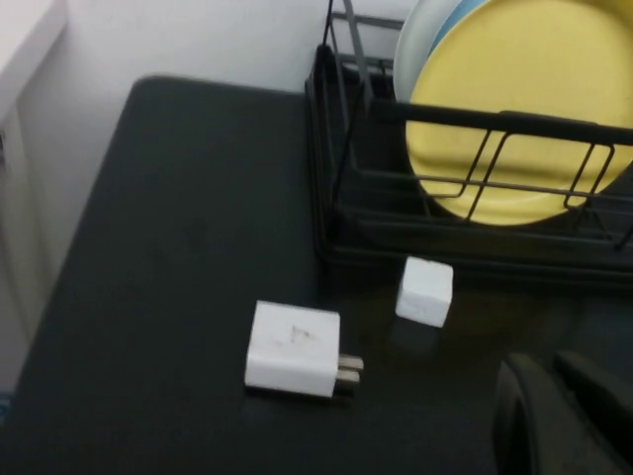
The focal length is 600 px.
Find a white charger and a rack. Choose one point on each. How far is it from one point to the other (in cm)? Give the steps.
White charger: at (293, 356), depth: about 35.4 cm
Rack: at (374, 217), depth: about 47.3 cm
Difference across the image: about 10.7 cm
Depth difference = 47.3 - 35.4 = 11.9 cm
Straight-line distance = sqrt(difference across the image^2 + depth difference^2) = sqrt(10.7^2 + 11.9^2) = 16.0 cm
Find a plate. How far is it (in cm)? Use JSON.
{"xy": [532, 56], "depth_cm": 46.9}
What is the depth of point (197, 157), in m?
0.55
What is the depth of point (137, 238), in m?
0.45
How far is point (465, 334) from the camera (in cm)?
42.5
